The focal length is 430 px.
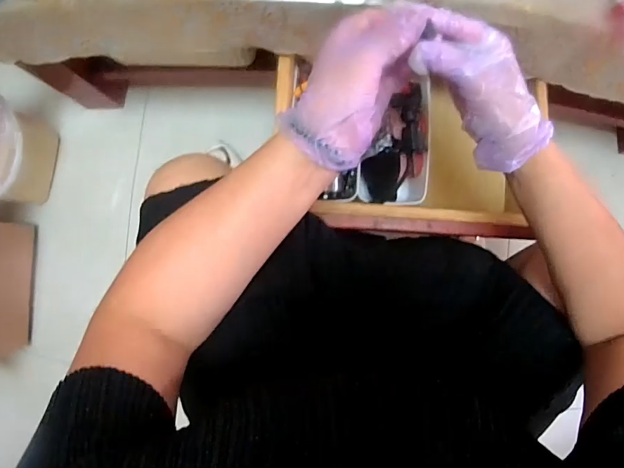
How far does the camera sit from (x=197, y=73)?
34.90 inches

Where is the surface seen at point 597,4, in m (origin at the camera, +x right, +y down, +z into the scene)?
(0.307, -0.241, 0.339)

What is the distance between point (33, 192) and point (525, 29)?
38.96 inches

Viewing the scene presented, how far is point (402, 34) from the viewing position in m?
0.275

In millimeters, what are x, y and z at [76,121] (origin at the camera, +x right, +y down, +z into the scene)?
(-539, -256, 863)

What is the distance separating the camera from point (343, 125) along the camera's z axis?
0.290 meters

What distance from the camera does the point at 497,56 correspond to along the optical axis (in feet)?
0.942

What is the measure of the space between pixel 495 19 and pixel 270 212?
0.296 metres

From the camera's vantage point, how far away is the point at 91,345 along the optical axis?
28.7 centimetres

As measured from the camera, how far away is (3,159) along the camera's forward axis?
2.111 ft

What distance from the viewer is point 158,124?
0.876 meters

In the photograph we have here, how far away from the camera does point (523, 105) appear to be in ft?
0.958

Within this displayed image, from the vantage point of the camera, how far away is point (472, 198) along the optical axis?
0.645 meters

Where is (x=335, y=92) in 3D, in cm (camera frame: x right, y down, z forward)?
(1.7, -9.6, 28.3)
